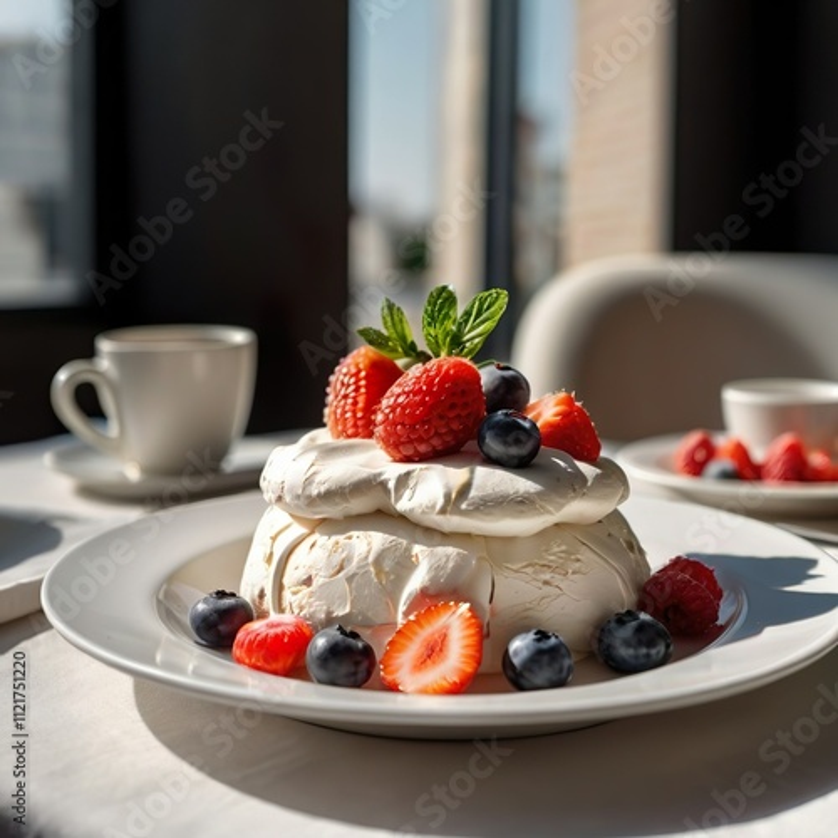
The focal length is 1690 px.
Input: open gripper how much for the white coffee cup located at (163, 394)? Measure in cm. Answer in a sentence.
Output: The white coffee cup located at (163, 394) is roughly 10.2 cm across.
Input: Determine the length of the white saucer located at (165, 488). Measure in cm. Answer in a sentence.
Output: A ruler laid along the white saucer located at (165, 488) would read about 12.7 cm.
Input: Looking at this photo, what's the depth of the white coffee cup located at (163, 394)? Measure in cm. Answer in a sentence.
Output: Seen from the camera, the white coffee cup located at (163, 394) lies at a depth of 85.6 cm.
